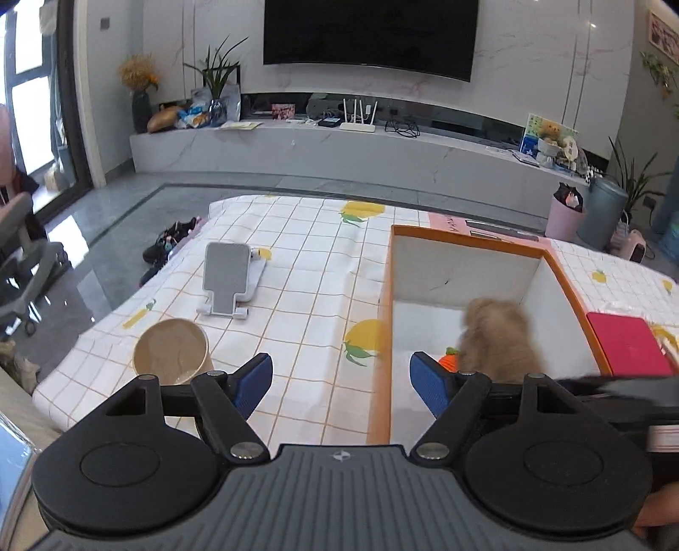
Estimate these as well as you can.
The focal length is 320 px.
Say how much deeper pixel (375, 84) sits than pixel (249, 346). [centimetres]
approximately 122.4 cm
Work out how far pixel (125, 307) is from the camera's viewpoint. [centimetres]
approximately 39.7 cm
From where the camera sits, does pixel (323, 389) lie nearer than pixel (240, 301)? Yes or no?
yes
What's the camera's distance to pixel (447, 143) (centimetres)?
approximately 155.7 cm
Compute the depth of pixel (406, 255) in camera coordinates. [centimetres]
approximately 37.8 cm
